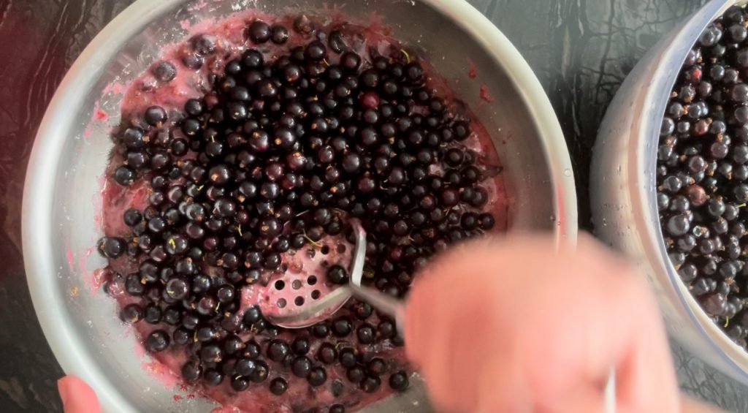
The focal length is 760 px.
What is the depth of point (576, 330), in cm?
26.7
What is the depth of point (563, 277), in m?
0.28
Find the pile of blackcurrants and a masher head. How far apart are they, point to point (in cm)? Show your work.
Pile of blackcurrants: pixel (291, 202), depth ≈ 38.3 cm
Masher head: pixel (312, 291), depth ≈ 39.4 cm
Offset across the image ≈ 4.7 cm
Depth offset = 39.4 - 38.3 = 1.1 cm
Total distance = √(offset across the image² + depth offset²) = √(4.7² + 1.1²) = 4.8 cm
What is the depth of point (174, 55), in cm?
37.0
